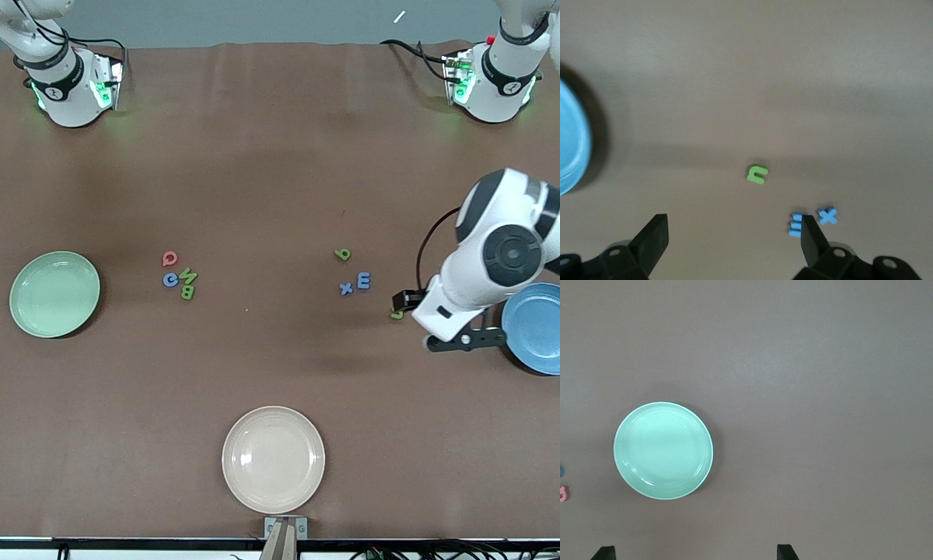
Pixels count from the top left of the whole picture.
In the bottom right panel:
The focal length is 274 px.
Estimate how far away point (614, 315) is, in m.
0.519
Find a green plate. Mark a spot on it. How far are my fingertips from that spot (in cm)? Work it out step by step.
Where the fingertips would meet: at (696, 549), depth ≈ 16.4 cm
Green plate: at (663, 451), depth ≈ 56.3 cm
Ahead = object depth - fingertip depth = 56.3 - 16.4 = 39.9 cm
Right of the fingertips ≈ -9.5 cm
Down from the fingertips ≈ -5.7 cm
Total distance = √(ahead² + right² + down²) = √(39.9² + (-9.5)² + (-5.7)²) = 41.4 cm
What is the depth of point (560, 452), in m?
0.574
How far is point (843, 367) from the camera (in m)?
0.525
